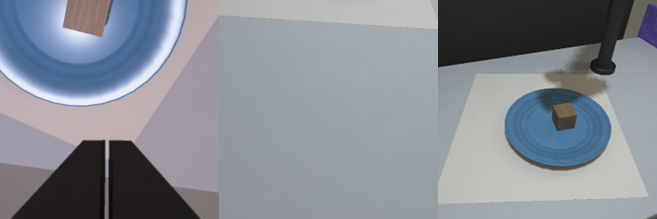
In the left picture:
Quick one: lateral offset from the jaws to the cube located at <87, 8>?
Left by 2.4 cm.
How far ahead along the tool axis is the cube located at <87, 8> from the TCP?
26.0 cm.
